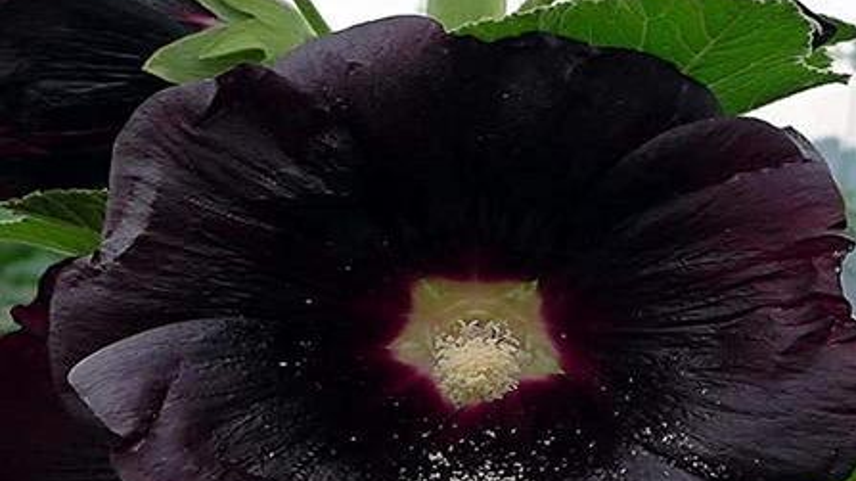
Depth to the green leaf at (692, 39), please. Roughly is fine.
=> 40cm.
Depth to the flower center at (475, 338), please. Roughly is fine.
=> 42cm.
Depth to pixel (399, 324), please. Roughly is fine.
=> 41cm.
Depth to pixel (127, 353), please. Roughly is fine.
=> 38cm.
